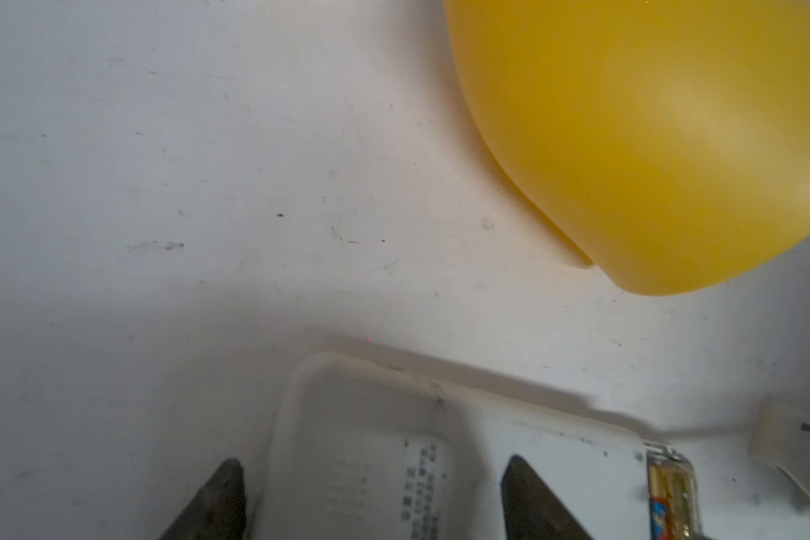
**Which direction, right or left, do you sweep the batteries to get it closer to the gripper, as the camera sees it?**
left

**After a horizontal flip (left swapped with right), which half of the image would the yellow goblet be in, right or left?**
left

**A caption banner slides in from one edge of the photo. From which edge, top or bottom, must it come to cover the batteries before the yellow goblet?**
bottom

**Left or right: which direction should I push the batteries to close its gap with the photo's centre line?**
left

